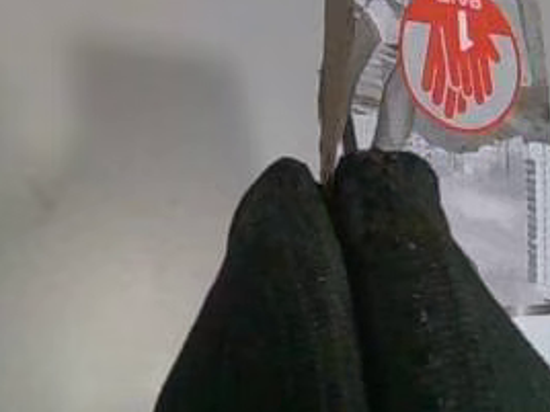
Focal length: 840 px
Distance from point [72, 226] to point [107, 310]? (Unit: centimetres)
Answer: 2.5 centimeters
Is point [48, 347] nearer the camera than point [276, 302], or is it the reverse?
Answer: point [276, 302]
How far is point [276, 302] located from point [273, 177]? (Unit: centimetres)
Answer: 2.5 centimeters
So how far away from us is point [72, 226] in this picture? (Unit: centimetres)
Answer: 21.8 centimeters
